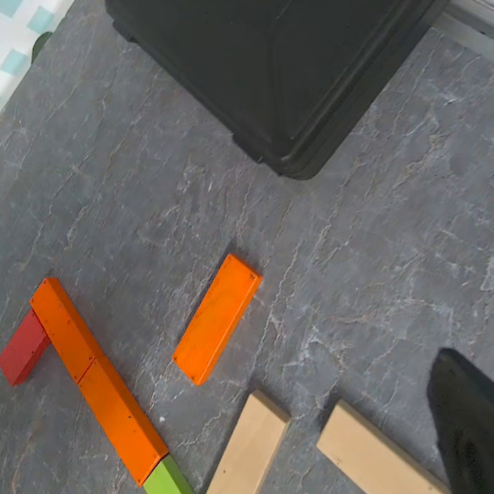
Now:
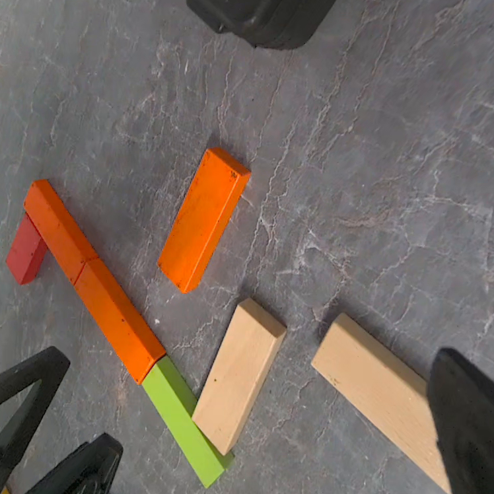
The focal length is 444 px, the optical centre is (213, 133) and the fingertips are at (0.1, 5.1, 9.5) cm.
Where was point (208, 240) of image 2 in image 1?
[224, 334]
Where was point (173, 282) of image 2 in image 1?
[186, 376]
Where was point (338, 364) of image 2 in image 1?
[341, 443]
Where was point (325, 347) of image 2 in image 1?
[328, 430]
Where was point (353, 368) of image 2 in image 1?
[354, 446]
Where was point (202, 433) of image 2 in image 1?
out of view
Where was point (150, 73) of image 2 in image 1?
[176, 189]
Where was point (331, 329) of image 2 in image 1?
[333, 413]
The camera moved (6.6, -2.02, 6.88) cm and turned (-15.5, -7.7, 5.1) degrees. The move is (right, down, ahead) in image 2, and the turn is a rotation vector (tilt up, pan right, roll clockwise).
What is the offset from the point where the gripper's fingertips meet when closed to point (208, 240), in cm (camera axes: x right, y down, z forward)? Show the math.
Same point in image 1: (224, 334)
Lens distortion: small
With the camera's turn undone = (224, 334) rotated by (15.5, 7.7, -5.1) degrees = (293, 200)
Shift in x = 293 - 208 = 85 px
Pixels from centre = 293 - 213 = 80 px
Depth = (focal length * move right - pixels from centre * move ahead) / shift = (444 * 6.6 - 80 * 6.88) / 85 = (2930.4 - 550.4) / 85 = 2380 / 85 = 28.0 cm
Right of the camera ≈ -0.3 cm
Down from the camera ≈ 6.3 cm
From the fingertips = (right, down, depth) - fingertips = (-0.3, 6.3, 28.0) - (0.1, 5.1, 9.5) = (-0.4, 1.2, 18.5) cm
Would the fingertips close on that exact spot? no
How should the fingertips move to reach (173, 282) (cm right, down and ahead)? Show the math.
Same point in image 1: (186, 376)
Lens distortion: small
With the camera's turn undone = (186, 376) rotated by (15.5, 7.7, -5.1) degrees = (260, 236)
Shift in x = 260 - 173 = 87 px
Pixels from centre = 260 - 213 = 47 px
Depth = (focal length * move right - pixels from centre * move ahead) / shift = (444 * 6.6 - 47 * 6.88) / 87 = (2930.4 - 323.36) / 87 = 2607.04 / 87 = 30.0 cm
Right of the camera ≈ -2.7 cm
Down from the camera ≈ 9.4 cm
From the fingertips = (right, down, depth) - fingertips = (-2.7, 9.4, 30.0) - (0.1, 5.1, 9.5) = (-2.8, 4.3, 20.5) cm
Would the fingertips close on that exact spot? no
